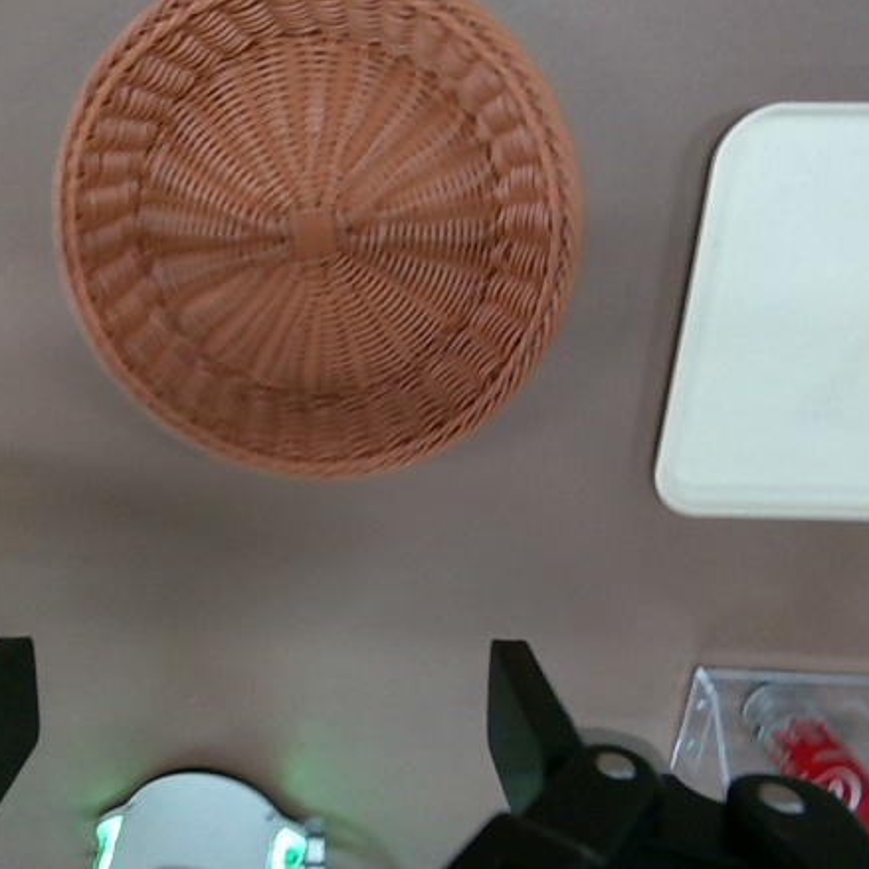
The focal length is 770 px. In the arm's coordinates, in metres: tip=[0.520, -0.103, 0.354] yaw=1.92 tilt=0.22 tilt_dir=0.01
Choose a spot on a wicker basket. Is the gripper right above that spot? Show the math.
Wicker basket: at (317, 181)
Going straight down, the gripper lands at: (343, 287)
Gap right in the image ≈ -0.015 m
Gap up in the image ≈ 0.065 m
Image right, in the arm's axes = (cos(yaw), sin(yaw)) = (cos(1.92), sin(1.92)) = (-0.342, 0.940)
Image up, in the arm's axes = (-sin(yaw), cos(yaw)) = (-0.940, -0.342)
Move = gap right · image right + gap up · image up = -0.015 · (-0.342, 0.940) + 0.065 · (-0.940, -0.342) = (-0.056, -0.036) m
Goal = tip + move = (0.520, -0.103) + (-0.056, -0.036) = (0.464, -0.139) m
Distance to move = √((-0.056)² + (-0.036)²) = 0.067 m
Lined up (within 0.02 m)? 0.067 ≥ 0.02, so no
